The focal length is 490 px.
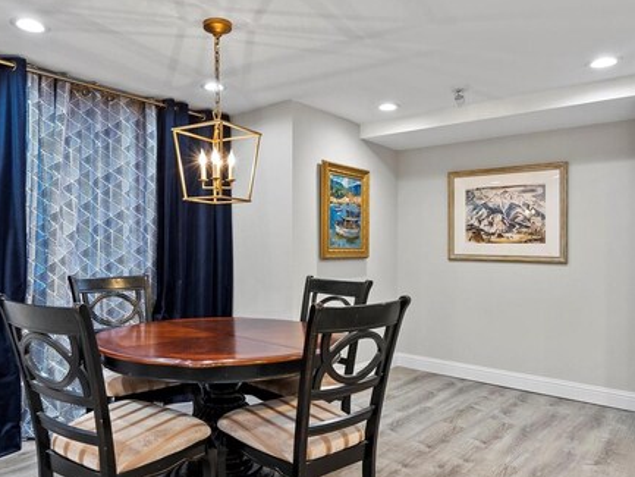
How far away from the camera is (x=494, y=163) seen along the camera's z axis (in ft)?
15.0

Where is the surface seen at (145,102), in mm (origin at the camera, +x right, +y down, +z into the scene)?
(-1274, -1004, 3546)

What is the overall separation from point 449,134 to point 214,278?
7.78ft

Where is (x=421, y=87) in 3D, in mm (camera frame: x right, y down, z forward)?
(713, -1056, 3608)

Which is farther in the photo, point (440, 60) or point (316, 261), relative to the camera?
point (316, 261)

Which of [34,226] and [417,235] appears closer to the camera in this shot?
[34,226]

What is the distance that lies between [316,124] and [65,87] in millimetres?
1902

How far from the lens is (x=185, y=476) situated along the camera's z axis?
88.8 inches

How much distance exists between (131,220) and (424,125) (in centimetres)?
251

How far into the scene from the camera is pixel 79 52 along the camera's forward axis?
275 cm

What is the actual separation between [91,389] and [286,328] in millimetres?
1239

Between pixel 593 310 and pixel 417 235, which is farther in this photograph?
pixel 417 235

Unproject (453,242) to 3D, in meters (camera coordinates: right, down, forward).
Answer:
(1.25, 0.05, 4.76)

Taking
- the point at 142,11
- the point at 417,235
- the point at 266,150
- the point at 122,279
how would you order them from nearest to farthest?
the point at 142,11 < the point at 122,279 < the point at 266,150 < the point at 417,235

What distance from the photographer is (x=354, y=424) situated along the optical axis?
1870mm

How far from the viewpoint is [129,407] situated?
77.1 inches

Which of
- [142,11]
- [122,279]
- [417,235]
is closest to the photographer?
[142,11]

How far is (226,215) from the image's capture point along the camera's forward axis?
4.01 meters

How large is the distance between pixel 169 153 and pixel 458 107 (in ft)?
7.57

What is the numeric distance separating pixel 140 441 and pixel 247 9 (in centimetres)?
197

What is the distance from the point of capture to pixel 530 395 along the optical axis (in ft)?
13.8

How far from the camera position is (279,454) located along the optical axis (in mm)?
1749

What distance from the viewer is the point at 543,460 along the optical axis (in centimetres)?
289
